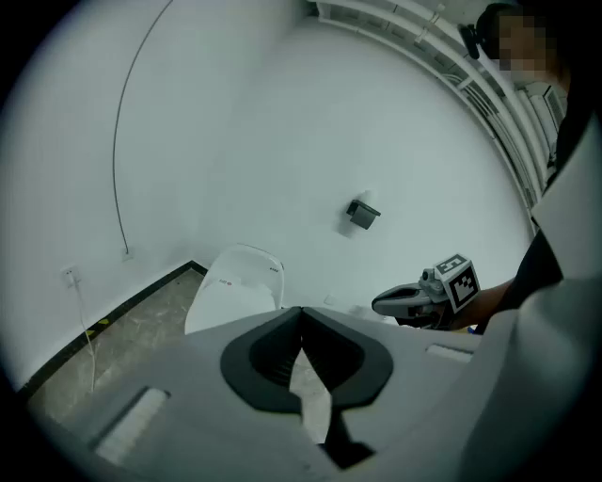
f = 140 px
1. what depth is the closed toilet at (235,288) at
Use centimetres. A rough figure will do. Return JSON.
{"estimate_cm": 66}
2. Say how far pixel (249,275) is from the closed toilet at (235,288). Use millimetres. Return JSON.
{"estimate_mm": 120}
